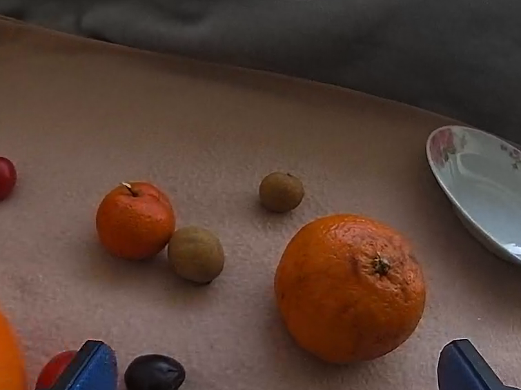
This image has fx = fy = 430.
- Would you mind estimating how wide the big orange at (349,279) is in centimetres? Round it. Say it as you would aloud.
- seven centimetres
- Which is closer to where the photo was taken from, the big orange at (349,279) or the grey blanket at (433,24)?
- the big orange
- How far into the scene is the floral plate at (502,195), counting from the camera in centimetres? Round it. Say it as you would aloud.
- thirty-five centimetres
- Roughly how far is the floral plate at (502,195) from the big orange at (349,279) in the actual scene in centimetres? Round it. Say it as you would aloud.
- twenty-five centimetres
